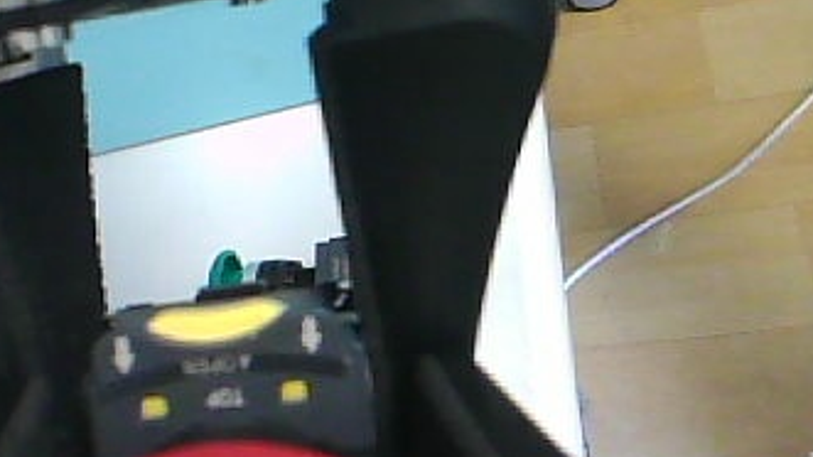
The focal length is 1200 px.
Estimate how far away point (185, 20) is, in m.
0.423
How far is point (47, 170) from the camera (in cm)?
12.4
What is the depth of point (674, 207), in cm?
115.5
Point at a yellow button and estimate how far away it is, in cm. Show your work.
Location: (217, 323)
Opposite edges: (153, 331), (278, 316)
Apparent size = sqrt((278 - 153)^2 + (331 - 316)^2) = 126 px
Real size ≈ 1.2 cm
Depth = focal length * real size / apparent size = 1200 * 1.2 / 126 = 11.4 cm
